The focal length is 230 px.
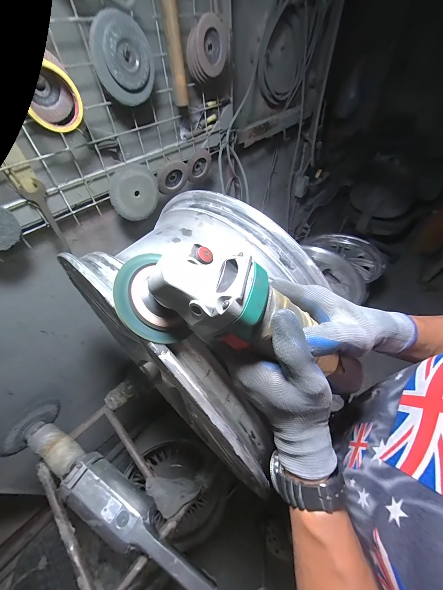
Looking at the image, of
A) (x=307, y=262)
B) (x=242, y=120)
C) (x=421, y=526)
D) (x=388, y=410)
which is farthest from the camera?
(x=242, y=120)

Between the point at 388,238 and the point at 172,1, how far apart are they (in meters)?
1.78

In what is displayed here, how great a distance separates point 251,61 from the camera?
76.1 cm

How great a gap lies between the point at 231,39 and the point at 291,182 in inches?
27.69

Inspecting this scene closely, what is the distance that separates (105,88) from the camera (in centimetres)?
43.7

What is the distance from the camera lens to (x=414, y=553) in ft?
0.52

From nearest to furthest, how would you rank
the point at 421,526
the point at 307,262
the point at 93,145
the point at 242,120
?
the point at 421,526, the point at 307,262, the point at 93,145, the point at 242,120

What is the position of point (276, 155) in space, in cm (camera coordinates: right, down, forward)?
(24.1, -61.6, 103.3)

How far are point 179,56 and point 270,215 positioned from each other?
88.7 cm

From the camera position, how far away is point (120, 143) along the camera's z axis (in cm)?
51.7

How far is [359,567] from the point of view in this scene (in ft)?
0.67

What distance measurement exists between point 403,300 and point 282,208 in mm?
1250

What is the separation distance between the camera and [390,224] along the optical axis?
5.119 feet

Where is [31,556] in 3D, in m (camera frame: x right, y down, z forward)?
(-0.749, 1.032, 0.876)

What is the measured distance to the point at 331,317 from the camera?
0.24m

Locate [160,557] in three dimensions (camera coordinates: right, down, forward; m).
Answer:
(-0.112, 0.482, 0.414)

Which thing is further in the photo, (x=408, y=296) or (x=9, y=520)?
(x=408, y=296)

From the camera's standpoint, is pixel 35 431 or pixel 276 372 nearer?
pixel 276 372

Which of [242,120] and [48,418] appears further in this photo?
[242,120]

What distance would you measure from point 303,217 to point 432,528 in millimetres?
1489

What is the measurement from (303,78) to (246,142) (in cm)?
36.3

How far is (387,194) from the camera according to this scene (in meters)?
1.41

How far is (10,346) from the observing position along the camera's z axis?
57.3cm
